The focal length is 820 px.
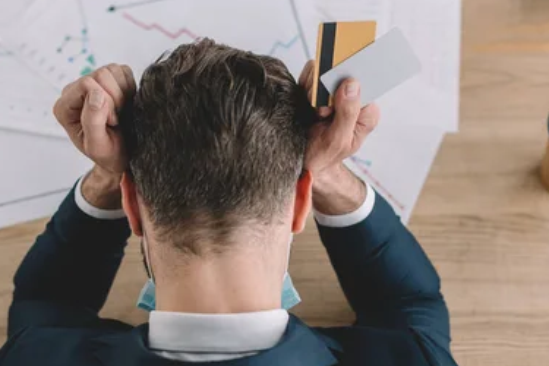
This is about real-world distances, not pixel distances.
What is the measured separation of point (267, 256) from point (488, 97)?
48 centimetres

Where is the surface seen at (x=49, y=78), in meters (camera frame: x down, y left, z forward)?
(-0.14, 0.29, 1.05)

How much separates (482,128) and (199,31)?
38 centimetres

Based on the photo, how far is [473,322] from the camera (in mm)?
936

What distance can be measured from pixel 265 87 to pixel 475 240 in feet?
1.25

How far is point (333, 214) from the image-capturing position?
3.00ft

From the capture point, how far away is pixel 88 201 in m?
0.90

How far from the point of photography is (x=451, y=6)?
43.9 inches

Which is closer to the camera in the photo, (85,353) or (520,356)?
(85,353)

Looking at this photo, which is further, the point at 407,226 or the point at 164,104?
the point at 407,226

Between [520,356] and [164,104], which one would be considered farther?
[520,356]

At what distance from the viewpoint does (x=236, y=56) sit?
0.74m

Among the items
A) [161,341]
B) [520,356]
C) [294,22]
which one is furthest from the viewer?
[294,22]

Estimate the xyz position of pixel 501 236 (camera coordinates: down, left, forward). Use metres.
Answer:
(0.06, -0.27, 0.98)

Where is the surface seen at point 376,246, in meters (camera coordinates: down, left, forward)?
(0.07, -0.11, 0.91)

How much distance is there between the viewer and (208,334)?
69cm

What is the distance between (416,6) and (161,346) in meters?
0.63

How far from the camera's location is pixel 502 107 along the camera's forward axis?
1.06 metres

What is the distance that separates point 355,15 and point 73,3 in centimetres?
37

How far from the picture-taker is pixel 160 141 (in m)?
0.71

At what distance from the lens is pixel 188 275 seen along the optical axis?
706mm

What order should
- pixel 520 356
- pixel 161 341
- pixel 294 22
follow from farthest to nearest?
pixel 294 22
pixel 520 356
pixel 161 341

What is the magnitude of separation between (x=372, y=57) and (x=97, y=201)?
0.34 meters
